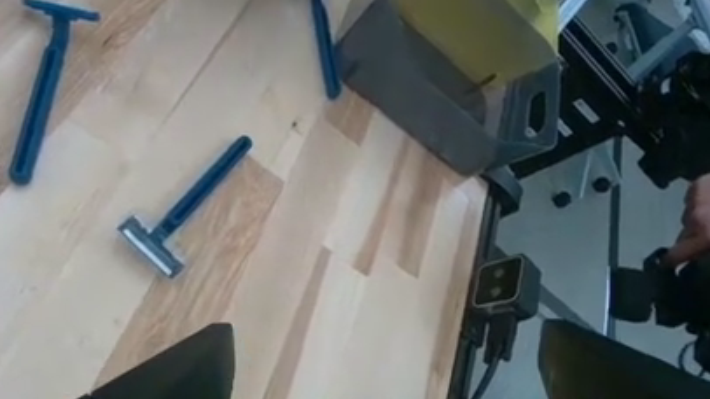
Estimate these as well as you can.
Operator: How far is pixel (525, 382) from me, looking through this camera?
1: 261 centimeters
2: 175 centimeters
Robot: 2
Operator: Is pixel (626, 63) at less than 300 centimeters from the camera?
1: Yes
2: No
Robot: 1
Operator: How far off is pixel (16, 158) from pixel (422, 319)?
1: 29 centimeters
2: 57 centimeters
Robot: 1
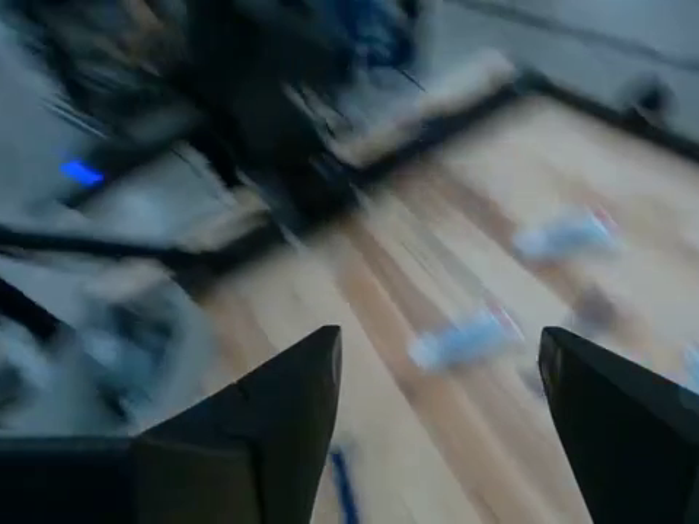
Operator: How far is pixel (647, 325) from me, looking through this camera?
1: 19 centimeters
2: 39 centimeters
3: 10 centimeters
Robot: 2
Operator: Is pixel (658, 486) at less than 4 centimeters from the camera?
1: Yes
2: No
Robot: 2
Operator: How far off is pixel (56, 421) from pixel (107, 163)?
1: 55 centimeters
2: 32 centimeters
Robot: 1
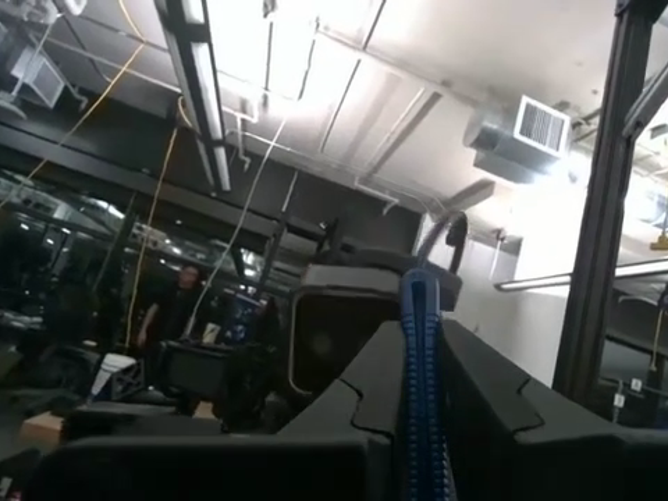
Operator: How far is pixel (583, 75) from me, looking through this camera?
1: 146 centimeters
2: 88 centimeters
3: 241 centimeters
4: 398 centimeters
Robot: 3
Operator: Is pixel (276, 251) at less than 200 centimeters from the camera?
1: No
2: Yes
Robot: 1
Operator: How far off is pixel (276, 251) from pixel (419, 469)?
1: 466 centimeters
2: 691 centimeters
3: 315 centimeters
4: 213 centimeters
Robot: 1
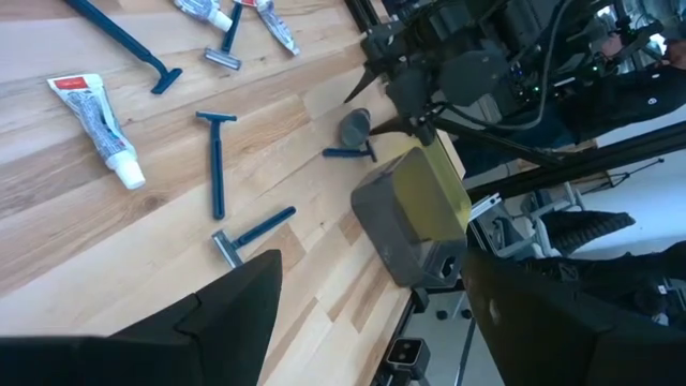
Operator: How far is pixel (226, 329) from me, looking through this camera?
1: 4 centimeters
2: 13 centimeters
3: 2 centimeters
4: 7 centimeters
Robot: 4
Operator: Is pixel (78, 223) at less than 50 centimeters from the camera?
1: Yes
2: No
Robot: 1
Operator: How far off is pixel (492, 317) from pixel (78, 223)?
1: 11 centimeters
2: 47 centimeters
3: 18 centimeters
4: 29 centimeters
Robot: 4
